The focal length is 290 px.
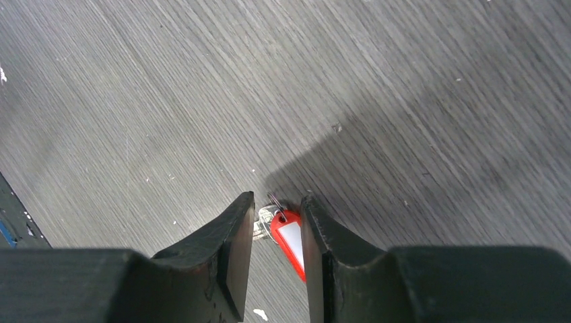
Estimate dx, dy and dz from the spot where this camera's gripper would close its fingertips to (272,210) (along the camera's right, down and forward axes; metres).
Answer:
(-0.002, 0.007, 0.009)

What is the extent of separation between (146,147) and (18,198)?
202 millimetres

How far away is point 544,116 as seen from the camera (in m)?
0.102

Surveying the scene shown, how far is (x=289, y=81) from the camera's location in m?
0.137

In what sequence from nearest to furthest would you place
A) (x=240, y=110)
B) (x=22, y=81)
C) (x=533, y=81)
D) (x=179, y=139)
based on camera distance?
1. (x=533, y=81)
2. (x=240, y=110)
3. (x=179, y=139)
4. (x=22, y=81)

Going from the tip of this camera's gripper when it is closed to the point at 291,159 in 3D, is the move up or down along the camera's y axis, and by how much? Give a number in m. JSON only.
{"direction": "up", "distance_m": 0.021}

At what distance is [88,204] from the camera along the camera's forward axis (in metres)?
0.237

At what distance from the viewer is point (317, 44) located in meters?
0.127

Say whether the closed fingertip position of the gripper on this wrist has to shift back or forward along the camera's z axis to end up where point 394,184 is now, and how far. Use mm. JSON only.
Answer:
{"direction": "back", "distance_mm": 19}

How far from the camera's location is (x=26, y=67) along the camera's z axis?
0.222m

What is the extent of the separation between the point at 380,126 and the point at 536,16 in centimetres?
6.1

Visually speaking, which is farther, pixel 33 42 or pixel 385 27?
pixel 33 42

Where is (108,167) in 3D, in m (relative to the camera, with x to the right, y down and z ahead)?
(-0.128, 0.002, 0.213)

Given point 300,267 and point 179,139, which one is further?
point 179,139

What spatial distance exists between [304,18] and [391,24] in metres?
0.037

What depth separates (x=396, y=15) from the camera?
11.2 cm

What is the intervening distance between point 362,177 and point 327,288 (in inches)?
3.20

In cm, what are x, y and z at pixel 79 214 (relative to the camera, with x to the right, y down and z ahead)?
(-17.3, 4.3, 24.7)

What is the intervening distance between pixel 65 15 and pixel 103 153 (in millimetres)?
93

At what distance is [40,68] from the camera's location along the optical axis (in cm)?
21.5

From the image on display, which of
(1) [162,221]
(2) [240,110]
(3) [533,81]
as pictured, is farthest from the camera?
(1) [162,221]

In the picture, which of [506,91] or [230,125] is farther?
[230,125]

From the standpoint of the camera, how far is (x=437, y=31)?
10.8 centimetres

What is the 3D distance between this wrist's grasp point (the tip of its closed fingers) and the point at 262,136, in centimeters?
3.4

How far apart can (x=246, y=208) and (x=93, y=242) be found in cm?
20.3

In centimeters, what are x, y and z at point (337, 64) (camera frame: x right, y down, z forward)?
(2.4, -4.4, 12.7)

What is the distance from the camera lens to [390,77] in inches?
4.69
